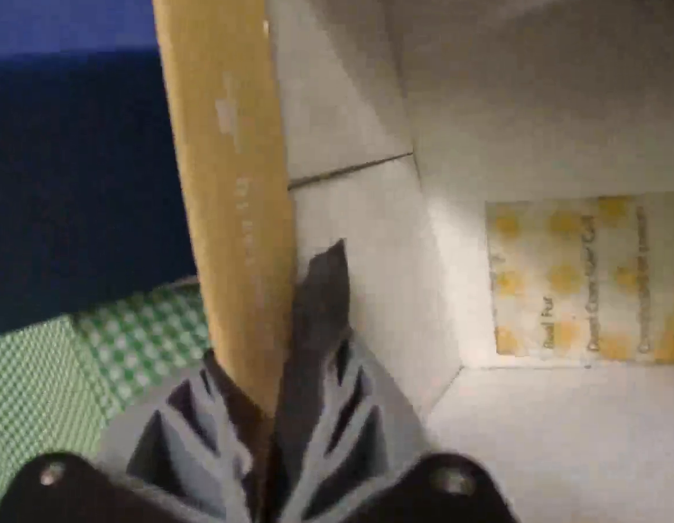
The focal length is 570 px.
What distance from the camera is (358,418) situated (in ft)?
0.30

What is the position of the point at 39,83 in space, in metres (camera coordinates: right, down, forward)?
(-0.054, -0.032, 0.094)

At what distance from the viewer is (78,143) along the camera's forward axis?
0.358 feet

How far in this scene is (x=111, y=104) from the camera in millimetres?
108

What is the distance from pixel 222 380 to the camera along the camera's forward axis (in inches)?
4.12

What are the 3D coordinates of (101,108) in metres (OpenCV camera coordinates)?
(-0.047, -0.031, 0.107)

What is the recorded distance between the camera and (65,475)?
0.07m

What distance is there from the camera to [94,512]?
68 millimetres

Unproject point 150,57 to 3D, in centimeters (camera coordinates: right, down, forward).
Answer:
(-3.7, -4.1, 10.8)

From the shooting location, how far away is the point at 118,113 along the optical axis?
0.11 metres

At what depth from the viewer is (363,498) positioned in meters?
0.07

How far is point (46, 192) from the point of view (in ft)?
0.37
